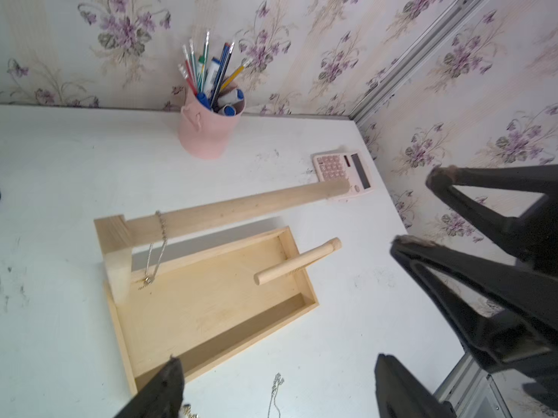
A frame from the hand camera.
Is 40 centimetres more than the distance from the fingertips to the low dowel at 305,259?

Yes

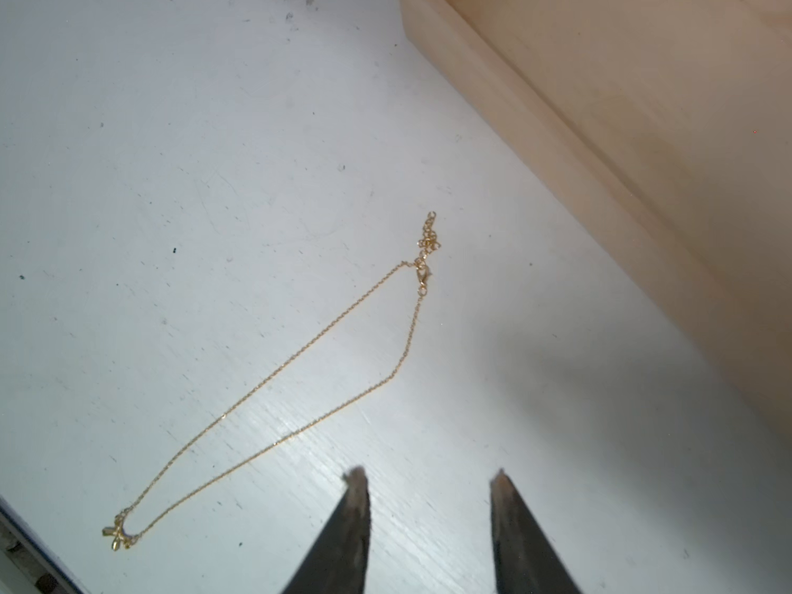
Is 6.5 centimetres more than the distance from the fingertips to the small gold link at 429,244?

No

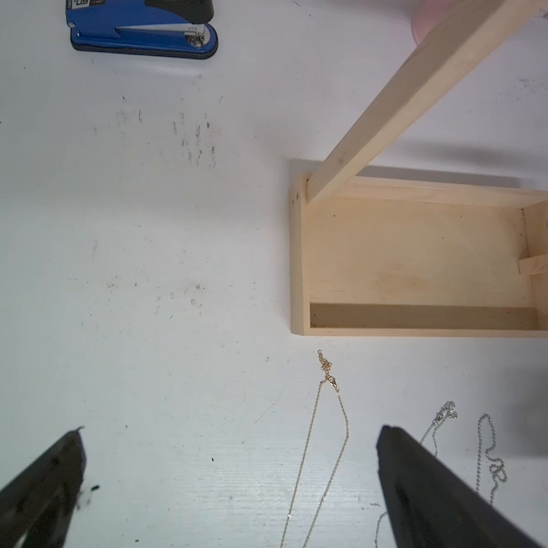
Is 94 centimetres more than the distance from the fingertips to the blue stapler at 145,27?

Yes

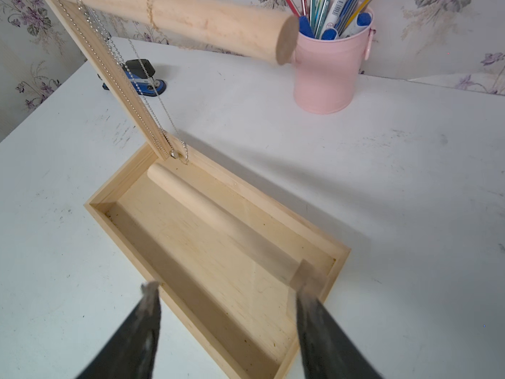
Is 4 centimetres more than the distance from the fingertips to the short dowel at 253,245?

No

